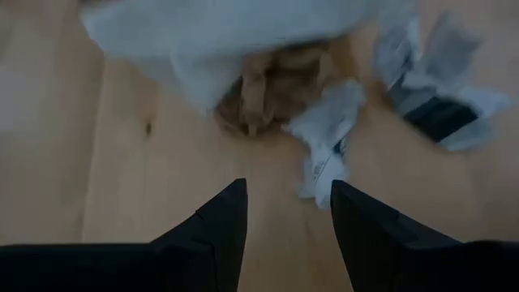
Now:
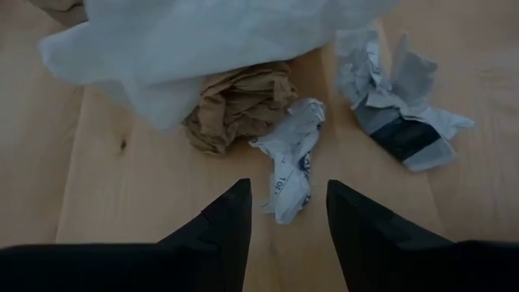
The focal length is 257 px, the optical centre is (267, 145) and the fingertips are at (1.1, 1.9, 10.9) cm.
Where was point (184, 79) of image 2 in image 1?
[228, 57]
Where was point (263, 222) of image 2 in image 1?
[301, 206]
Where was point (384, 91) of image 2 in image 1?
[422, 71]
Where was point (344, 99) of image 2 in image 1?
[378, 80]
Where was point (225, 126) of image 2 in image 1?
[264, 107]
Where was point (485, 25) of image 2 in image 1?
out of view
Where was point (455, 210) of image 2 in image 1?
[492, 191]
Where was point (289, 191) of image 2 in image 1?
[327, 175]
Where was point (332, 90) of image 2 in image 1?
[364, 72]
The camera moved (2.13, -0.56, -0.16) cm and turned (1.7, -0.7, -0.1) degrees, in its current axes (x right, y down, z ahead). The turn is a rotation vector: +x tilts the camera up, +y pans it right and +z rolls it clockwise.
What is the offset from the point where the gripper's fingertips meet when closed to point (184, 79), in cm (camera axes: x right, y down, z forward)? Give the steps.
Match in image 1: (228, 57)
Lens distortion: small
With the camera's turn undone = (228, 57) rotated by (-1.7, 0.7, 0.1) degrees = (232, 66)
Shift in x = 232 - 184 = 48 px
Pixels from centre = 232 - 267 = -35 px
Depth = (focal length * move right - pixels from centre * move ahead) / shift = (257 * 2.13 - (-35) * (-0.16)) / 48 = (547.41 - 5.6) / 48 = 541.81 / 48 = 11.3 cm
Right of the camera = (x - centre x) * depth / focal length = (184 - 267) * 11.3 / 257 = -3.6 cm
Down from the camera = (y - centre y) * depth / focal length = (79 - 145) * 11.3 / 257 = -2.9 cm
Offset = (right, down, depth) - fingertips = (-3.6, -2.9, 11.3) - (1.1, 1.9, 10.9) = (-4.7, -4.8, 0.4) cm
Would the fingertips close on that exact spot? no
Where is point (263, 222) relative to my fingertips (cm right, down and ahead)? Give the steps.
Match in image 1: (301, 206)
Lens distortion: small
With the camera's turn undone = (301, 206) rotated by (-1.7, 0.7, 0.1) degrees = (304, 214)
Shift in x = 304 - 263 = 41 px
Pixels from centre = 304 - 267 = 37 px
Depth = (focal length * move right - pixels from centre * move ahead) / shift = (257 * 2.13 - 37 * (-0.16)) / 41 = (547.41 - (-5.92)) / 41 = 553.33 / 41 = 13.5 cm
Right of the camera = (x - centre x) * depth / focal length = (263 - 267) * 13.5 / 257 = -0.2 cm
Down from the camera = (y - centre y) * depth / focal length = (222 - 145) * 13.5 / 257 = 4.0 cm
Offset = (right, down, depth) - fingertips = (-0.2, 4.0, 13.5) - (1.1, 1.9, 10.9) = (-1.3, 2.1, 2.6) cm
Would the fingertips close on that exact spot? no
